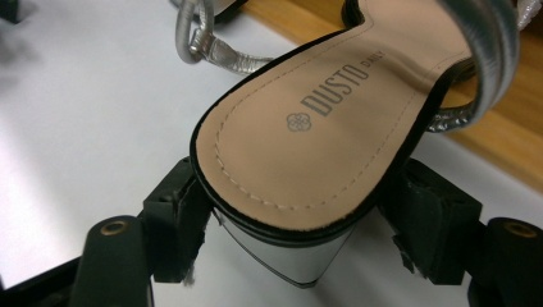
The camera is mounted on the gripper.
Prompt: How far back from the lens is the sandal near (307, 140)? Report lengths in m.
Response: Around 0.076 metres.

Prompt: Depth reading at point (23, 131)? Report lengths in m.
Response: Around 0.178 metres.

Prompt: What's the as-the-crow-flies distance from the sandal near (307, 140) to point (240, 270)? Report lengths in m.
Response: Around 0.084 metres.

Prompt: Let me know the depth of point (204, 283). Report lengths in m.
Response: Around 0.130 metres.

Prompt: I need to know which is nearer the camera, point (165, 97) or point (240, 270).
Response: Point (240, 270).

